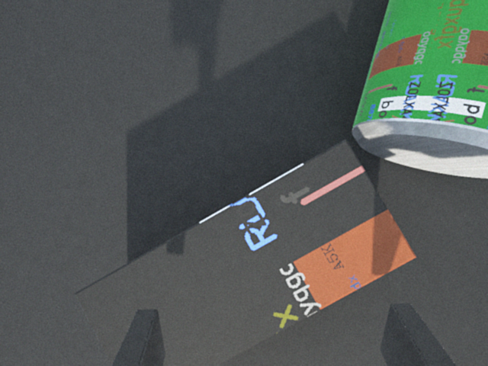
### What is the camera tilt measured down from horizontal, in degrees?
About 86 deg

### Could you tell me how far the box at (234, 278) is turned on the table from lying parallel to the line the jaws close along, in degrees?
About 28 deg

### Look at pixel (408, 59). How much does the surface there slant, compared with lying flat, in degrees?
About 54 deg

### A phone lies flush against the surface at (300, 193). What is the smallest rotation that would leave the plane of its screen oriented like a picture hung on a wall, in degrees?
About 90 deg

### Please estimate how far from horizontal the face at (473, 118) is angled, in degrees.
About 12 deg

